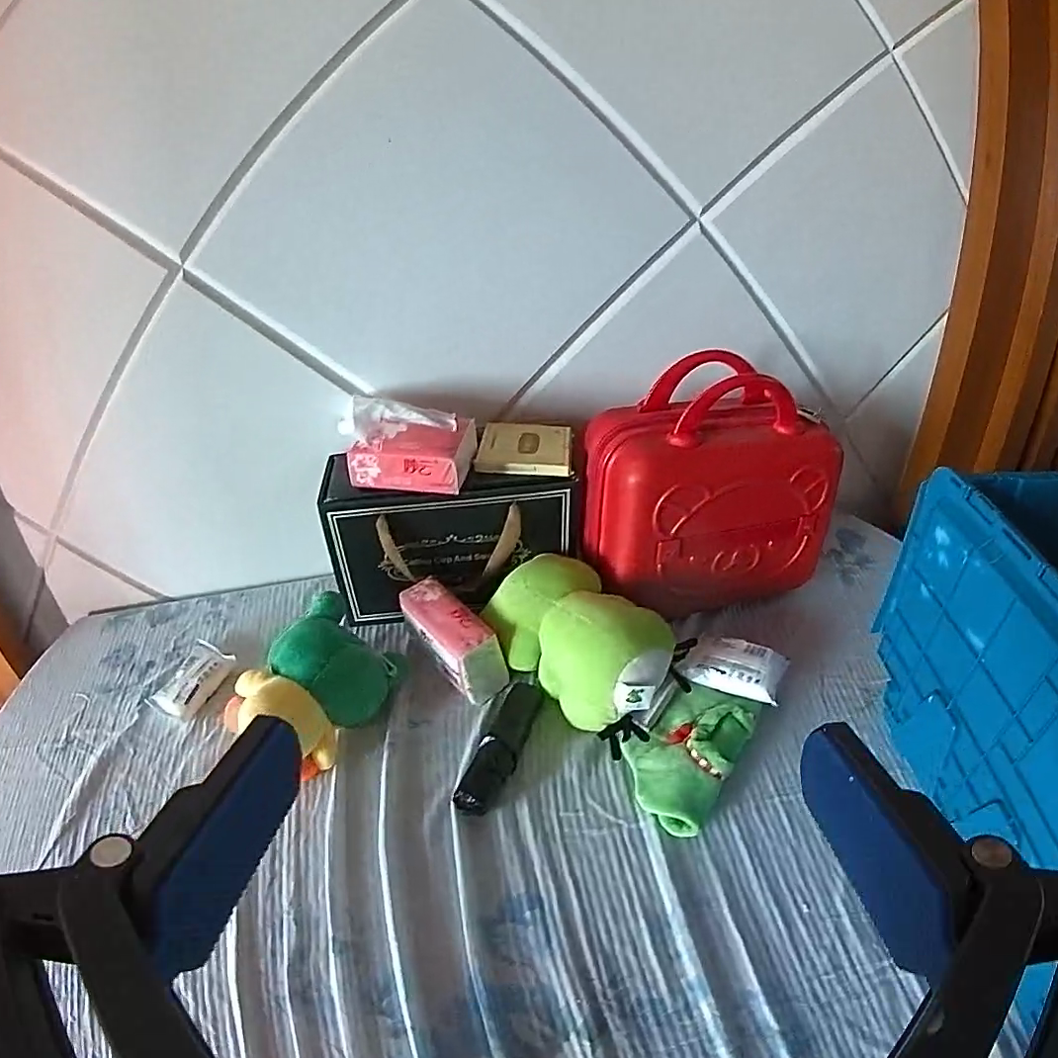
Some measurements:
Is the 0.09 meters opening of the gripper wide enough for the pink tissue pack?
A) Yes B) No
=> A) Yes
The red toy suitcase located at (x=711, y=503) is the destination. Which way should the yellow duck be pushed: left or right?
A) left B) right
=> B) right
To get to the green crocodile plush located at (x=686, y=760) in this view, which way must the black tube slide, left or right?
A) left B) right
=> B) right
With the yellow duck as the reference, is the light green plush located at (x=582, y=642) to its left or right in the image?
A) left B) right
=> B) right
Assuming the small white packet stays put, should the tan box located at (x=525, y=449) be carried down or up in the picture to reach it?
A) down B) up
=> A) down
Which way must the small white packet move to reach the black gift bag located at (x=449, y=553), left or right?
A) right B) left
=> A) right
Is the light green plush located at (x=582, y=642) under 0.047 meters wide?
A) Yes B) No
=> B) No
